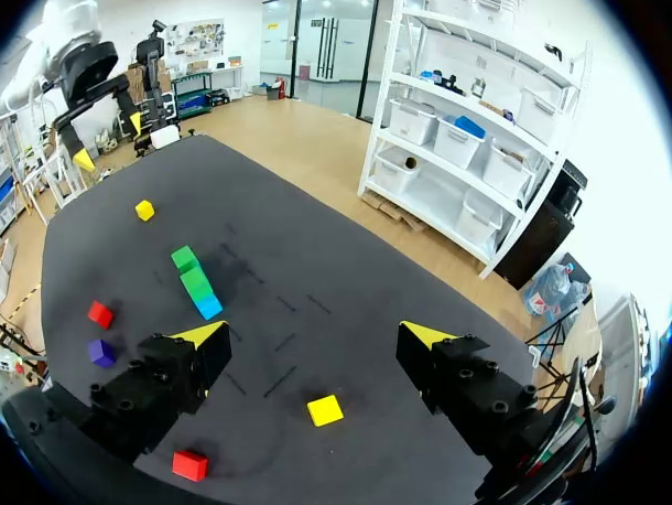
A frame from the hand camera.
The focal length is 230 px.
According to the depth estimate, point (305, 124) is 2.67 m from the camera.
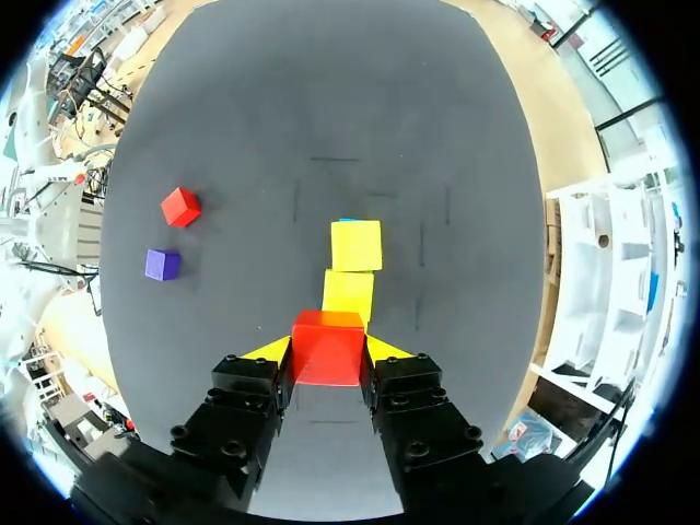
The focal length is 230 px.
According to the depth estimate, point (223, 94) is 0.23 m from the camera.
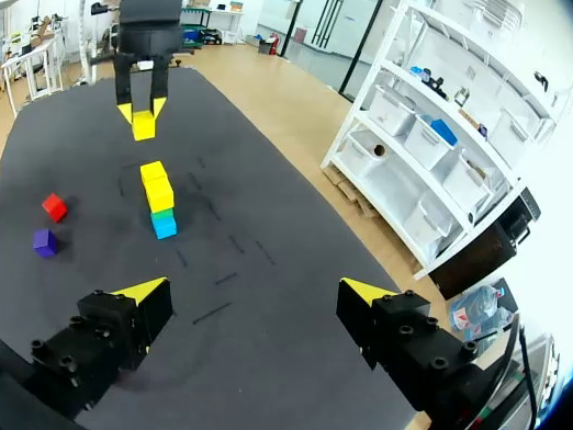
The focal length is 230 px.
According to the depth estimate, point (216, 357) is 0.24 m from the camera.
